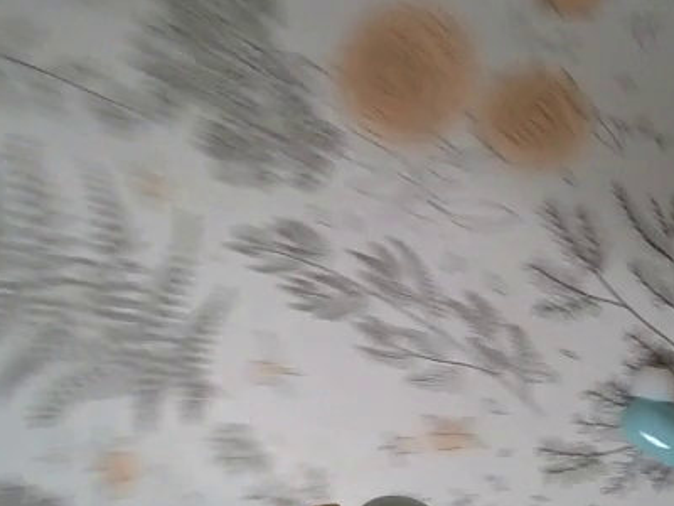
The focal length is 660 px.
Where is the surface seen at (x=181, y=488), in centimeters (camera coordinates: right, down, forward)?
(-5.4, 8.2, 22.9)

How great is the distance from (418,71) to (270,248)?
0.072 metres

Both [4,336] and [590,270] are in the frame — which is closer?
[590,270]

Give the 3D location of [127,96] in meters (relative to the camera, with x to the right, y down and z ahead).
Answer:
(-0.071, -0.053, 0.234)

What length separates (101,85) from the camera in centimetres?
23.8

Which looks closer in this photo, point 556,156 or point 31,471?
point 556,156

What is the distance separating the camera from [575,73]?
0.185m

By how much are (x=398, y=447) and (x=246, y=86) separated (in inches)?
4.93

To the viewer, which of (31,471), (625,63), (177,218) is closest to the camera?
(625,63)

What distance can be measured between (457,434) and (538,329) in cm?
4.1

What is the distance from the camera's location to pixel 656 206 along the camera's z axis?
17.8 cm

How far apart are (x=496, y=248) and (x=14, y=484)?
20.1 cm

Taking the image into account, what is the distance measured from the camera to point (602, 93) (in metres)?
0.183

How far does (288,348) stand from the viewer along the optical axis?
0.705ft

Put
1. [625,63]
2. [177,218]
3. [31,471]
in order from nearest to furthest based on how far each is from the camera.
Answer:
[625,63], [177,218], [31,471]

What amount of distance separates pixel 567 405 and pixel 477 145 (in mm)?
81

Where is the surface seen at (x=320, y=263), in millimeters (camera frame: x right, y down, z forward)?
(-5, 4, 211)

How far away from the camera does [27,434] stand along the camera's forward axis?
0.821 ft

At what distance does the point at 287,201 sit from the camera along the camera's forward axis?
215 mm

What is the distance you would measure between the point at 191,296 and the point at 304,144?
64 millimetres

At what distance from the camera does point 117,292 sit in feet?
0.775

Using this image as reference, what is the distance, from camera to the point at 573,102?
185 millimetres

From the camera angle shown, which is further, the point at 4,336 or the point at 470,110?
the point at 4,336
